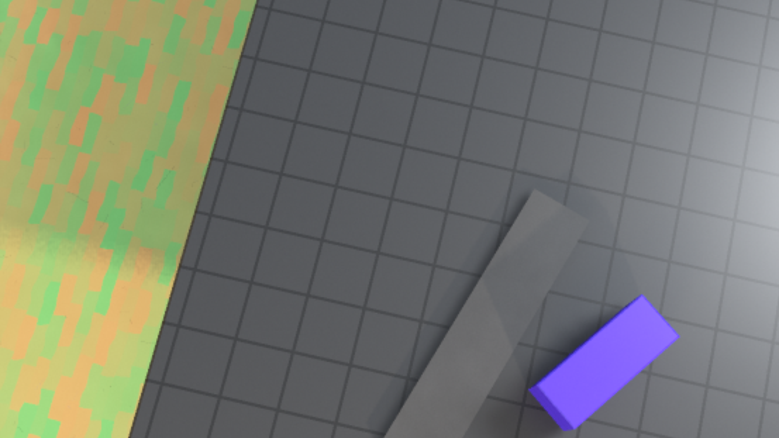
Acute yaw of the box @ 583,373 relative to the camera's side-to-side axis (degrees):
39
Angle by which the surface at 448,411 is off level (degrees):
0
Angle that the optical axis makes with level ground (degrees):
75
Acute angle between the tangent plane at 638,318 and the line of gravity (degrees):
90
